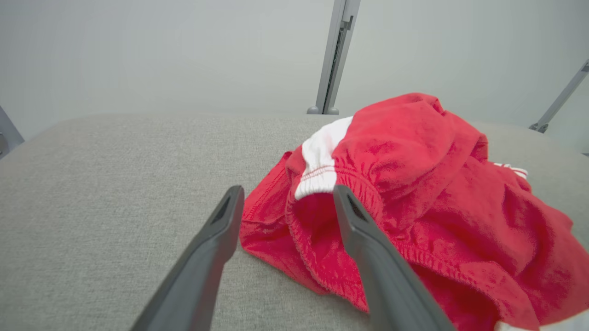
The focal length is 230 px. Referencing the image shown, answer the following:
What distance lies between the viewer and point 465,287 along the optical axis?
0.514 feet

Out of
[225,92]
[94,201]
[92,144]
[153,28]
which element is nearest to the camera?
[94,201]

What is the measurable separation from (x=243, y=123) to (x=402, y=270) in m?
0.330

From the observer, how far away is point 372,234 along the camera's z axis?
0.245ft

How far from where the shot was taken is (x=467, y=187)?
0.182 metres

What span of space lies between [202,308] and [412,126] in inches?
6.95

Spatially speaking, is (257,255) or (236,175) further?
(236,175)

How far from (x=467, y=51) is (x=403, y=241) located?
80.6cm

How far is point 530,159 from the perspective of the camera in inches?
14.82

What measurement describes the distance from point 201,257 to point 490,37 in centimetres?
97.5

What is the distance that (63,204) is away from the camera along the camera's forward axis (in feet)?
0.670

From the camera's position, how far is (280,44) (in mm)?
610

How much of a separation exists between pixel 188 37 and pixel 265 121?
1.244 ft

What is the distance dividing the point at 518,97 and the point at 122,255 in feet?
4.077

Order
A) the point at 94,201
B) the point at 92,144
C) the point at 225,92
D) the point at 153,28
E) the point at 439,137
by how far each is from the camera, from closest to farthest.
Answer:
the point at 439,137
the point at 94,201
the point at 92,144
the point at 153,28
the point at 225,92

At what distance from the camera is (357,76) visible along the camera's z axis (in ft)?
2.307

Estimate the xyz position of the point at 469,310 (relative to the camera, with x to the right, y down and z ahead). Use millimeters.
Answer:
(124, 106, 153)

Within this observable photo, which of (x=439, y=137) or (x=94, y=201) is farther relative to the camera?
(x=94, y=201)

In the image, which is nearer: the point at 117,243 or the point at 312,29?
the point at 117,243

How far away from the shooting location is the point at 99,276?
0.527 ft

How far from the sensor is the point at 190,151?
28.0 centimetres

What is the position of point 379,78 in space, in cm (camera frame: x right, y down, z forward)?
(27.4, -26.2, 71.7)

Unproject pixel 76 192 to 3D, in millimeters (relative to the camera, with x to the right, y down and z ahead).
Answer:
(-214, 32, 216)
